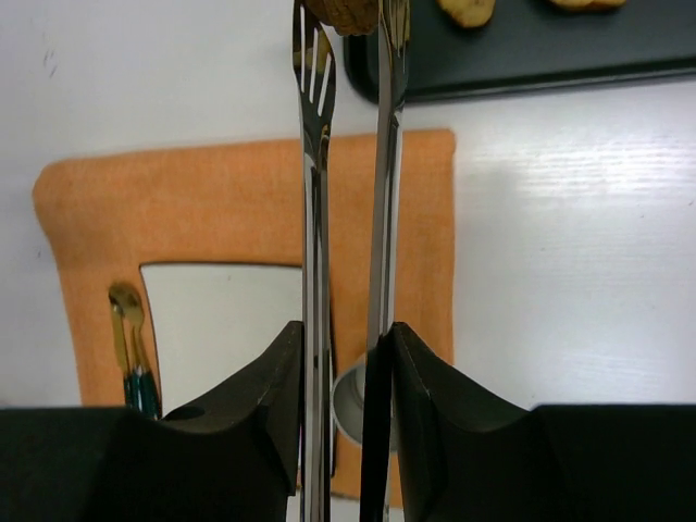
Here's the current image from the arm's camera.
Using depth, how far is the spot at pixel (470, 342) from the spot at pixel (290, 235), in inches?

Around 7.7 in

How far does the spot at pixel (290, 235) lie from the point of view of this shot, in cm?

Around 41.4 cm

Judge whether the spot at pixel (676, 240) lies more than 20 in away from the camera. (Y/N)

N

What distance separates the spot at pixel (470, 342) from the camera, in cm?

Around 38.9 cm

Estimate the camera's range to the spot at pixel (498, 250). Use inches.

Around 14.5 in

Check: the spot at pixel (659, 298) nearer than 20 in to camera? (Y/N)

Y

